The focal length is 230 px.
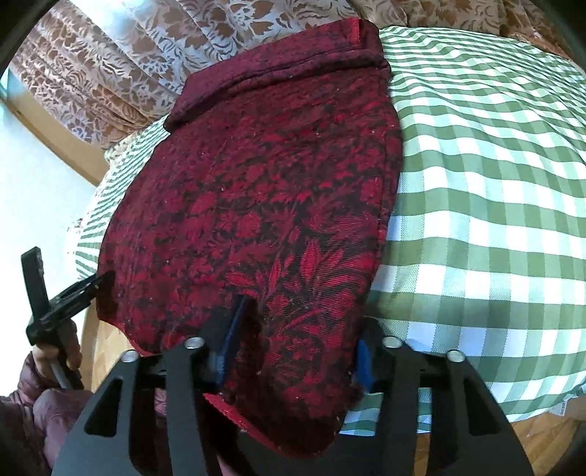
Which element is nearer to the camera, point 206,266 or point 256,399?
point 256,399

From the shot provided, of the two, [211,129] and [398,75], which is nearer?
[398,75]

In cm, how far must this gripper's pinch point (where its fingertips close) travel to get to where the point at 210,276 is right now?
5.6

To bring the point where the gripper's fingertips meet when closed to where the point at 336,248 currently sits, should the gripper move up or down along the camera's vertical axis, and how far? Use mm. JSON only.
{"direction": "up", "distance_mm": 35}

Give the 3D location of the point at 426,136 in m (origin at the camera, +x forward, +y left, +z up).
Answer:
(0.118, -0.088, 0.071)

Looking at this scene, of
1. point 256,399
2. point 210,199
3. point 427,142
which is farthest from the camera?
point 210,199

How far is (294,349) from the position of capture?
0.309 ft

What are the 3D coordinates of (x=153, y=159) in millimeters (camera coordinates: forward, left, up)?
(309, 238, 145)

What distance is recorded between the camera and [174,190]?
0.654 ft

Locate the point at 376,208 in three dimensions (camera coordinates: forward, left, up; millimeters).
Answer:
(101, -39, 17)

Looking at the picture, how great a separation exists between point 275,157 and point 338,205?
0.234 feet

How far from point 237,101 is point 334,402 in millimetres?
341

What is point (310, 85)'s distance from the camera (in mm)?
202

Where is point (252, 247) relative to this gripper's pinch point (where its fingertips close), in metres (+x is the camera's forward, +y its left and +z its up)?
(-0.001, 0.025, 0.035)

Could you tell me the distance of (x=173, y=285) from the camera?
0.149m

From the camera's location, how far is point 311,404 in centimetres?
8.2

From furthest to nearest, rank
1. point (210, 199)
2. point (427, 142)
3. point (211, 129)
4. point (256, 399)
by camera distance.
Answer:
point (211, 129), point (210, 199), point (427, 142), point (256, 399)

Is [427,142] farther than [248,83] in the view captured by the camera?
No

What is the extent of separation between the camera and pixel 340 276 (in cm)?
9.5

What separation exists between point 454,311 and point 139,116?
993 millimetres

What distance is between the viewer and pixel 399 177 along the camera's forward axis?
117 millimetres

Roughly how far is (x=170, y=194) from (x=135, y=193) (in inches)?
5.36

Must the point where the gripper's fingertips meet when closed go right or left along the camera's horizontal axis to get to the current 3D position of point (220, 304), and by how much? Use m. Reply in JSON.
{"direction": "left", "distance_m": 0.044}

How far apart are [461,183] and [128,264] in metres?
0.294

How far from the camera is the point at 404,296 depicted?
3.94 inches

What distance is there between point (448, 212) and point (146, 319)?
0.729ft

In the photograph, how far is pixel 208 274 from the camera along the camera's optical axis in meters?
0.137
